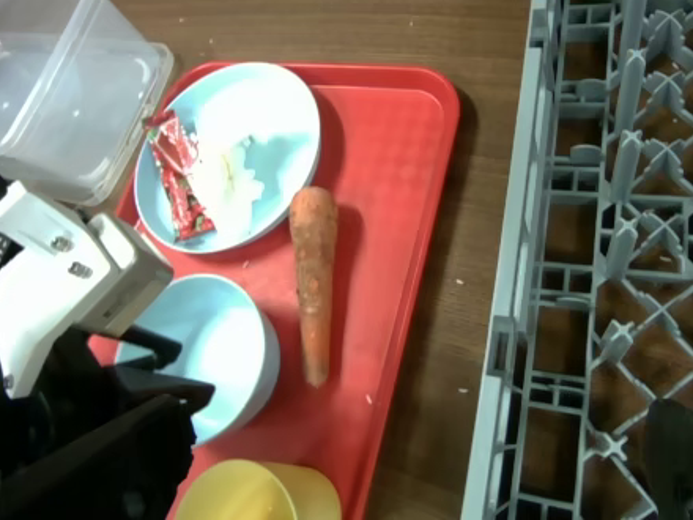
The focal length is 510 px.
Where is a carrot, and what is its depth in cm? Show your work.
Position in the image: (312, 207)
Opposite edges: (313, 188), (313, 385)
Span in the image = 385 - 188 = 197 px
Physical span ≈ 14.2 cm
Depth = focal length · physical span / span in the image = 510 · 14.2 / 197 = 36.8 cm
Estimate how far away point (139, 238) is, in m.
0.234
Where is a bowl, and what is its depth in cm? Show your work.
Position in the image: (203, 314)
Opposite edges: (181, 279), (250, 418)
Span in the image = √((250 - 181)² + (418 - 279)²) = 155 px
Physical span ≈ 11.4 cm
Depth = focal length · physical span / span in the image = 510 · 11.4 / 155 = 37.5 cm
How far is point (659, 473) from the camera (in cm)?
8.9
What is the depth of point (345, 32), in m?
0.482
